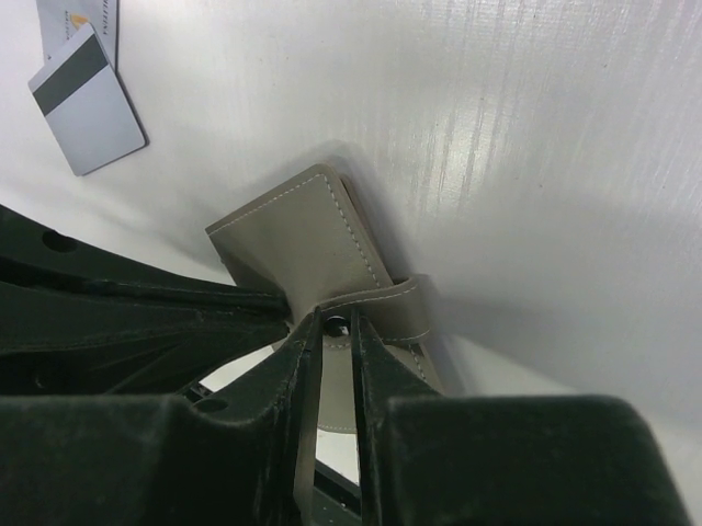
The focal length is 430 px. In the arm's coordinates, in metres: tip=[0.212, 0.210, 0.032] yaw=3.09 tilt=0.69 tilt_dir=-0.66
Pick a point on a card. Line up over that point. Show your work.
Card: pixel (77, 90)
Where the gripper would land: (342, 316)
Error right in the picture ~ -0.167 m
Error up in the picture ~ 0.064 m
Picture right, in the arm's axes = (cos(yaw), sin(yaw)) = (cos(3.09), sin(3.09)) = (-0.999, 0.052)
Picture up, in the arm's axes = (-sin(yaw), cos(yaw)) = (-0.052, -0.999)
Move = error right * picture right + error up * picture up = -0.167 * (-0.999, 0.052) + 0.064 * (-0.052, -0.999) = (0.164, -0.073) m
Target = tip + move = (0.212, 0.210) + (0.164, -0.073) = (0.376, 0.137) m
Distance to move = sqrt(0.164**2 + (-0.073)**2) = 0.180 m
Already lined up (within 0.02 m)? 0.180 >= 0.02, so no
